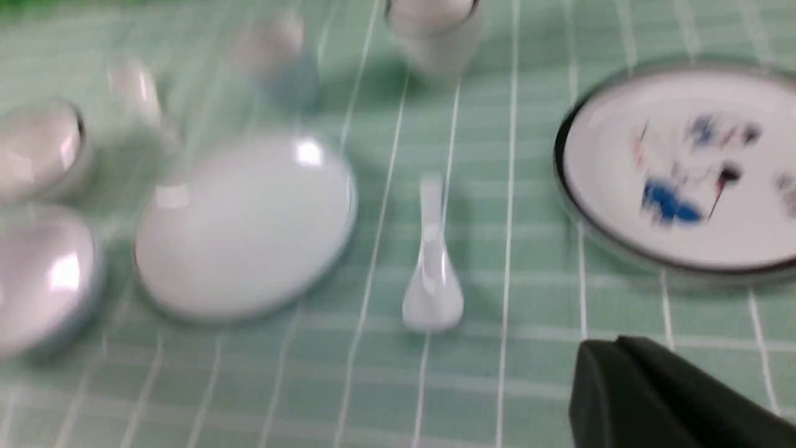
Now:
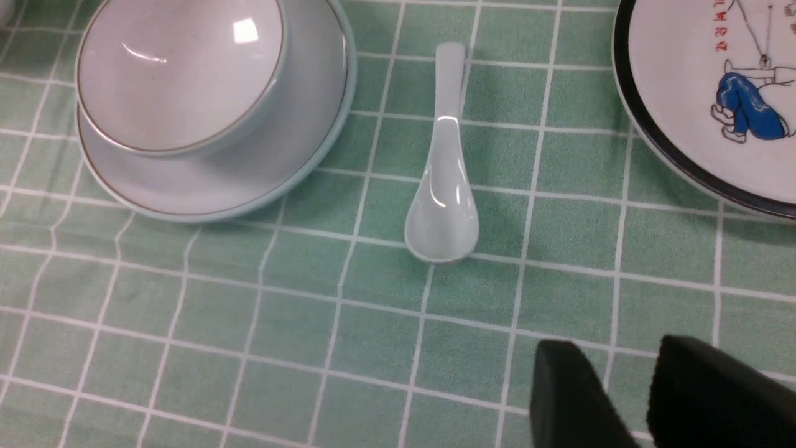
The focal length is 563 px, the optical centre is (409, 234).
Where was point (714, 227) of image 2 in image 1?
[660, 293]
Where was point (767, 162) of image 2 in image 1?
[690, 238]
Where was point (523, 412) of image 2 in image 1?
out of view
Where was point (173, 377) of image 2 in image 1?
out of view
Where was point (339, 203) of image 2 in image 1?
[348, 297]
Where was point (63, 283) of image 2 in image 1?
[107, 381]
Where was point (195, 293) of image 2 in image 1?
[223, 380]
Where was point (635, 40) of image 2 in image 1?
[573, 157]
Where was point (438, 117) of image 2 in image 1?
[424, 226]
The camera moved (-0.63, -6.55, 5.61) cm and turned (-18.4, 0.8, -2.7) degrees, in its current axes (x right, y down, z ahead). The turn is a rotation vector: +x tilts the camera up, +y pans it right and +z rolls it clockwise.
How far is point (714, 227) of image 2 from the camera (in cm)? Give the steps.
Match in image 1: (660, 293)
Lens distortion: small
Corrected for the turn = (660, 293) rotated by (18.4, -0.8, 2.7) degrees = (655, 122)
Shift in y = 122 − 227 = -105 px
Pixels from centre = 122 − 234 = -112 px
Depth = (focal length × move down − pixels from centre × move ahead) ÷ shift = (563 × (-6.55) − (-112) × 5.61) ÷ (-105) = (-3687.65 − (-628.32)) ÷ (-105) = -3059.33 ÷ (-105) = 29.1 cm
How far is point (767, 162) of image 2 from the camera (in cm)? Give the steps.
Match in image 1: (690, 238)
Lens distortion: small
Corrected for the turn = (690, 238) rotated by (18.4, -0.8, 2.7) degrees = (697, 66)
Shift in y = 66 − 162 = -96 px
Pixels from centre = 66 − 234 = -168 px
Depth = (focal length × move down − pixels from centre × move ahead) ÷ shift = (563 × (-6.55) − (-168) × 5.61) ÷ (-96) = (-3687.65 − (-942.48)) ÷ (-96) = -2745.17 ÷ (-96) = 28.6 cm
